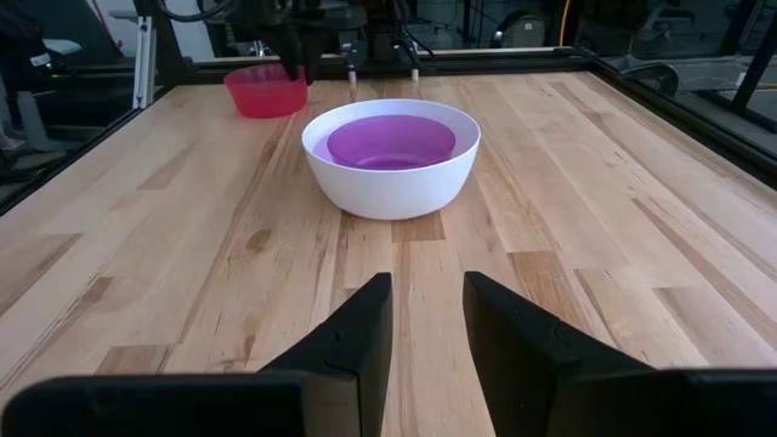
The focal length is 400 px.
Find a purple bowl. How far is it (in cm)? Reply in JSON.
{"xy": [384, 141], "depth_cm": 42.3}
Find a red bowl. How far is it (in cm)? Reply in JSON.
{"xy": [268, 96], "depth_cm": 53.3}
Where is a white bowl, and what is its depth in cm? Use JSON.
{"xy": [386, 194], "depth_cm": 32.0}
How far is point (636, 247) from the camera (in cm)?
31.3
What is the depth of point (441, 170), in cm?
31.5
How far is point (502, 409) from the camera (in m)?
0.079
